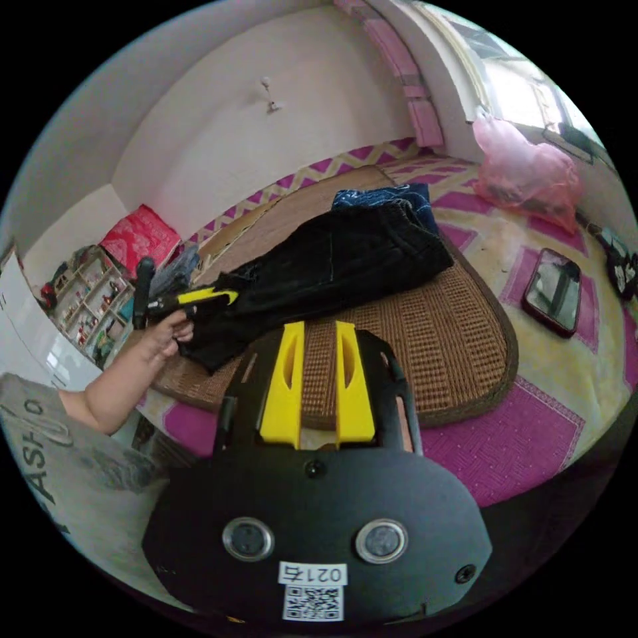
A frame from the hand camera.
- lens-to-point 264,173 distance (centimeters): 152.8
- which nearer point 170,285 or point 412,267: point 412,267
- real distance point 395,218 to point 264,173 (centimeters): 197.3
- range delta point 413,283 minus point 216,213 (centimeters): -166.3
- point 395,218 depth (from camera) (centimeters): 28.9
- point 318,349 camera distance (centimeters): 26.0
